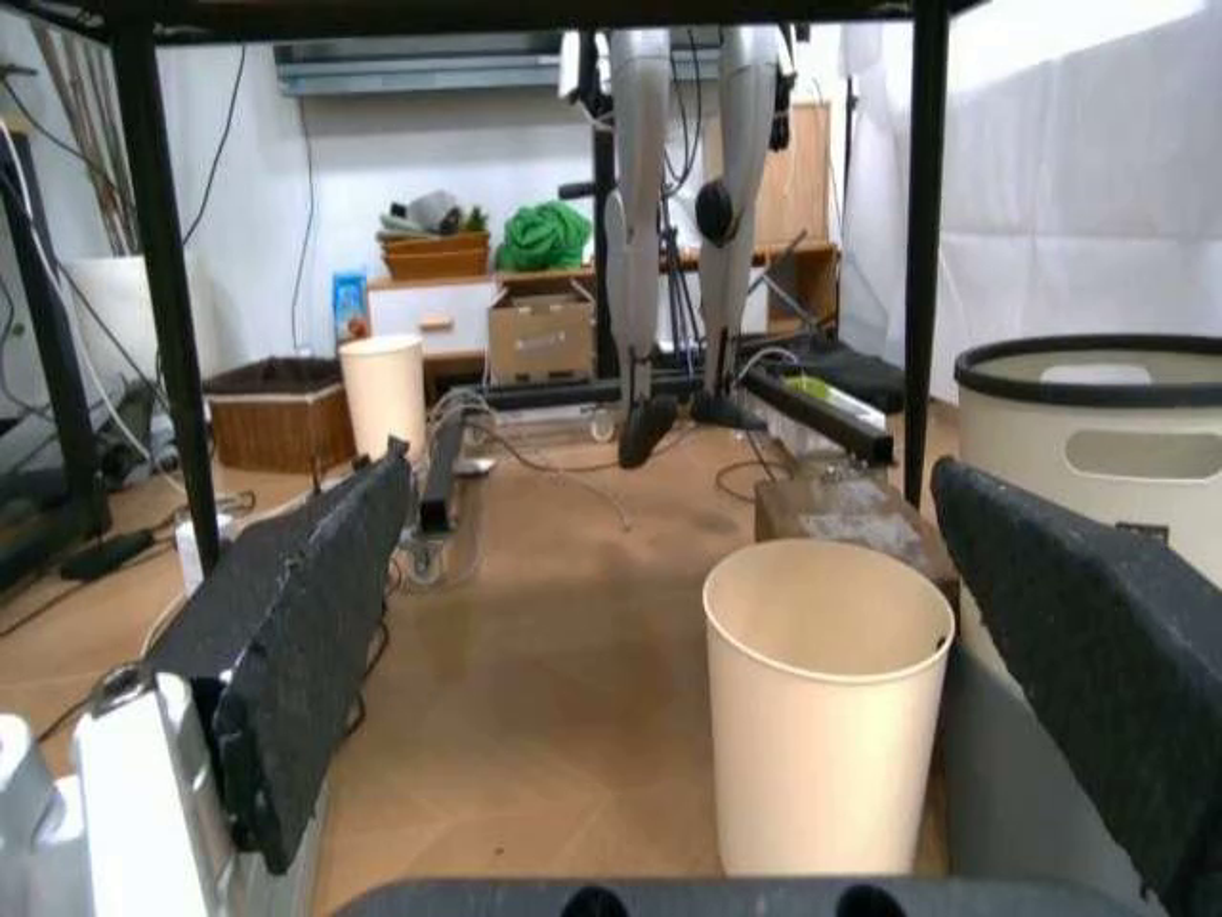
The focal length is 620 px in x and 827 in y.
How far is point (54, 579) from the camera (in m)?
1.33
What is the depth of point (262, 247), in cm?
239.6
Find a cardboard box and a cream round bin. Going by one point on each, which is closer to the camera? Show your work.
Cardboard box: at (541, 335), depth ≈ 209.7 cm
Cream round bin: at (829, 635), depth ≈ 67.8 cm
Compare the depths: 67.8 < 209.7
Answer: cream round bin
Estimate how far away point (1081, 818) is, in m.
0.46
